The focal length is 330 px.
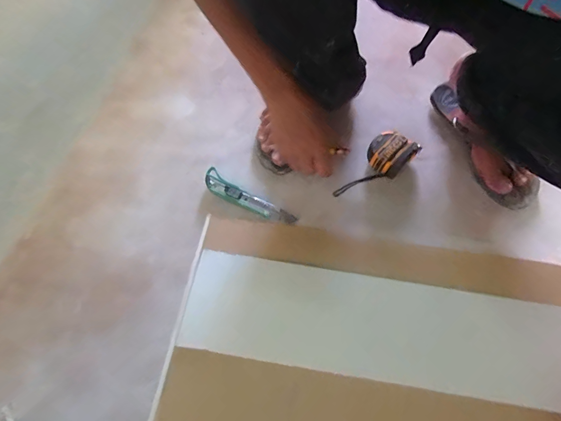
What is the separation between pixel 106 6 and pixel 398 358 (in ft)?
3.025

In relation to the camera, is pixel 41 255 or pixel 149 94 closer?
pixel 41 255

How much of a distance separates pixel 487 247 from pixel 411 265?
0.122 metres

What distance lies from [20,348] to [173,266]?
222 mm

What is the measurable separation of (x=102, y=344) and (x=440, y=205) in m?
0.540

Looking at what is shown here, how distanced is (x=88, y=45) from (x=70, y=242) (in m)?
0.456

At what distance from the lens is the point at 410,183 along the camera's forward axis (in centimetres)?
54.3

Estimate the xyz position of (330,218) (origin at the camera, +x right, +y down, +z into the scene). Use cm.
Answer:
(8.3, 1.3, 54.3)

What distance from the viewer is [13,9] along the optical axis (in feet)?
2.590

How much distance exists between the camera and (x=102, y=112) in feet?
2.127

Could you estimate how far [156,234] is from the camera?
1.776 feet

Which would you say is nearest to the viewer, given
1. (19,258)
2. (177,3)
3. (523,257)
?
(523,257)

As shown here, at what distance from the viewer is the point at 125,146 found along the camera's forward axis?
23.90 inches

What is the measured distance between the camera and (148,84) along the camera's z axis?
66.2 centimetres

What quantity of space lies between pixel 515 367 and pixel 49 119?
868mm

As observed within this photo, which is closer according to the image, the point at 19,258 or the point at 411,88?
the point at 19,258

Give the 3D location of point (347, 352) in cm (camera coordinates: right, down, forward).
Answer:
(9.2, 19.3, 45.0)

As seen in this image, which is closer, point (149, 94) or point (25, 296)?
point (25, 296)

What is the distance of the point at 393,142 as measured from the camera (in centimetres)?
54.3

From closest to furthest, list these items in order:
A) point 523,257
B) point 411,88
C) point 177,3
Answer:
point 523,257 < point 411,88 < point 177,3

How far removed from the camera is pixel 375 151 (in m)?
0.540

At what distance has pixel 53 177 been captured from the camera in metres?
0.596

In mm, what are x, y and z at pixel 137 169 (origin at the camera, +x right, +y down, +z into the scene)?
(-242, -69, 585)
